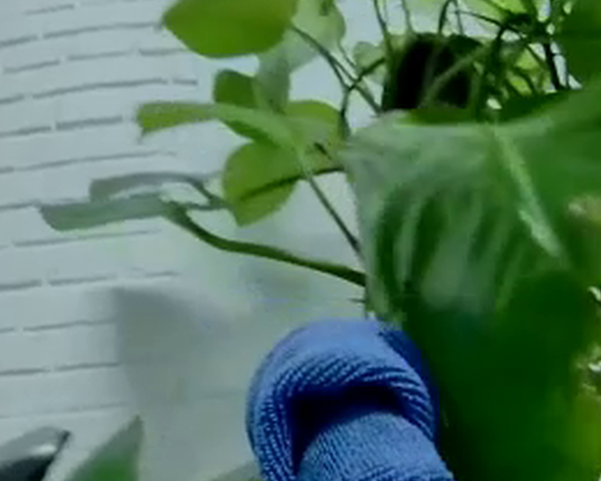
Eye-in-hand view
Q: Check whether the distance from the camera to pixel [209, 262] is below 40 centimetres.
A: no
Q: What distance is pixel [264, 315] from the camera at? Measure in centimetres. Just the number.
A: 56.2
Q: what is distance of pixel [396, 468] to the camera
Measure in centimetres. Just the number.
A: 6.3
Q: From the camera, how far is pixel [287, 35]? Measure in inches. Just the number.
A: 13.7
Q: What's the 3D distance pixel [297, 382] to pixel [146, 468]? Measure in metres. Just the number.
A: 0.584
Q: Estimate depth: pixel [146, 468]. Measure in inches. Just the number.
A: 19.0
